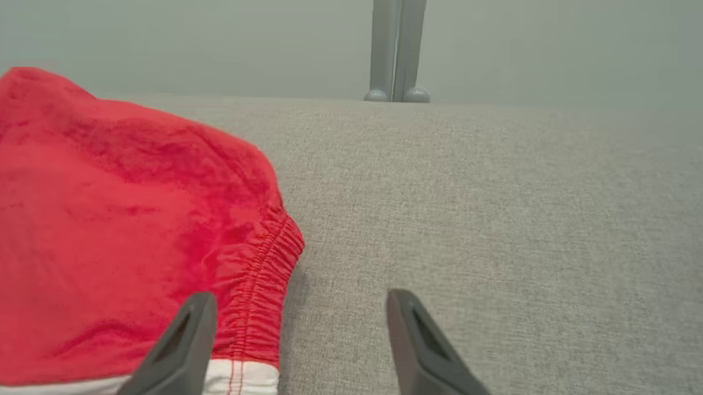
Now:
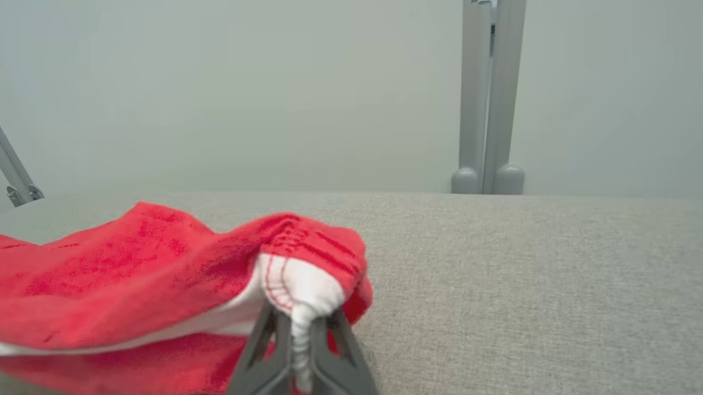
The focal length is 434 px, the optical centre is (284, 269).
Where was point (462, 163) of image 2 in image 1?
[373, 86]
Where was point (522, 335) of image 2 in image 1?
[405, 206]
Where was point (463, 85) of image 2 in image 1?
[375, 1]
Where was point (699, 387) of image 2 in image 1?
[544, 239]
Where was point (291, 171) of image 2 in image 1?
[204, 87]
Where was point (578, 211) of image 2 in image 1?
[465, 111]
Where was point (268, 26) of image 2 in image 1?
out of view
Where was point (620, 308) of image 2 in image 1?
[489, 183]
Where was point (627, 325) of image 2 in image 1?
[493, 195]
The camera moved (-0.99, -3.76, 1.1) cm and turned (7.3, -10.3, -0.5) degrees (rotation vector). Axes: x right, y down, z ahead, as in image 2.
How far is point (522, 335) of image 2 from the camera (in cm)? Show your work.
In image 1: (405, 206)
Lens distortion: small
Without the rotation = (405, 206) rotated by (-7.3, 10.3, 0.5) degrees = (493, 261)
Parallax in y = 261 - 335 = -74 px
Pixels from centre = 261 - 269 = -8 px
Depth = (focal length × move down - pixels from centre × move ahead) / parallax = (434 × (-3.76) - (-8) × 1.1) / (-74) = (-1631.84 - (-8.8)) / (-74) = -1623.04 / (-74) = 21.9 cm
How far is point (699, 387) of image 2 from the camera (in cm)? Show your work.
In image 1: (544, 239)
Lens distortion: too large to triangulate
Estimated depth ≈ 17.7 cm
